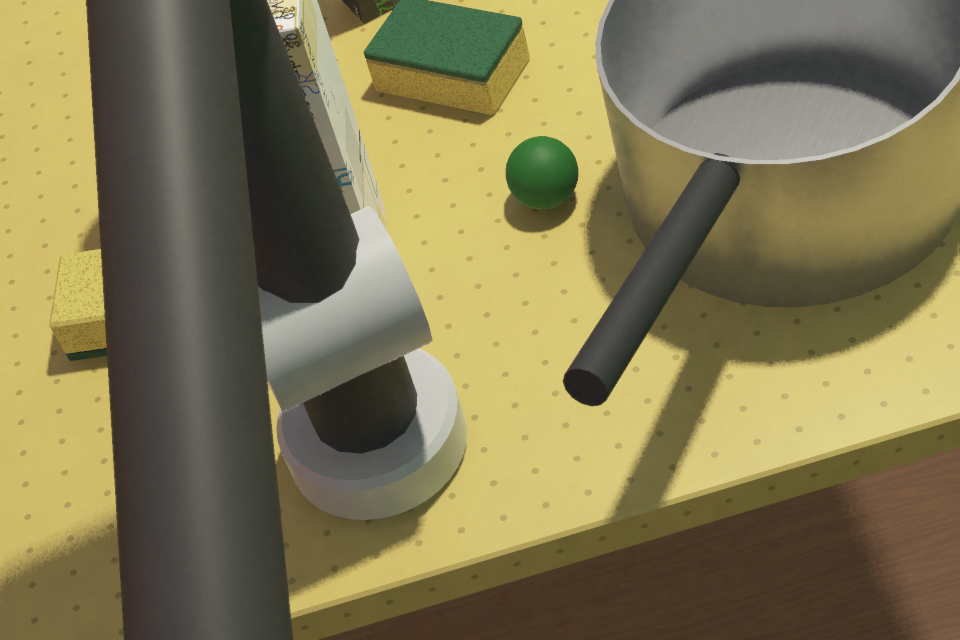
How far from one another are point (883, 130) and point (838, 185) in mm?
157

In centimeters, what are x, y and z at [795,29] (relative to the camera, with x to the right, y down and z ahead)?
(18.9, -17.4, 107.0)

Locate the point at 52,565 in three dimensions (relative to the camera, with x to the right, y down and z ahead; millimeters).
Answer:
(-228, 131, 955)

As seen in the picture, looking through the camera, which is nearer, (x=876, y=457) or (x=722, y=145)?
(x=876, y=457)

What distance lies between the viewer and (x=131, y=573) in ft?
1.967

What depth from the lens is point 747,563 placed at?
6.343 feet

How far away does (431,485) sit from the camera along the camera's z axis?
0.928 meters

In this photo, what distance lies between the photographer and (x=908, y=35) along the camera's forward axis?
1.028 metres

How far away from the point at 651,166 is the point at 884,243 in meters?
0.130

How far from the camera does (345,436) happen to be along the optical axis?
911 millimetres

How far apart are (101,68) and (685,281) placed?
41.5 centimetres

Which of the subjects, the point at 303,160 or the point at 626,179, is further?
the point at 626,179

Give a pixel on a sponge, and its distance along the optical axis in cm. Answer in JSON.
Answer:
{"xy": [447, 54], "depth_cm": 110.6}

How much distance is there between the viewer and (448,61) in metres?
1.102

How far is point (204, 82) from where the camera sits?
67.6 centimetres

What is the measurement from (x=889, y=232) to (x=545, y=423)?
207 mm

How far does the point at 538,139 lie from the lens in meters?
1.034

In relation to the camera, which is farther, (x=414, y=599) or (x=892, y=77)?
(x=892, y=77)

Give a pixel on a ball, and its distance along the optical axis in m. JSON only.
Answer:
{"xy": [541, 172], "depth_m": 1.023}
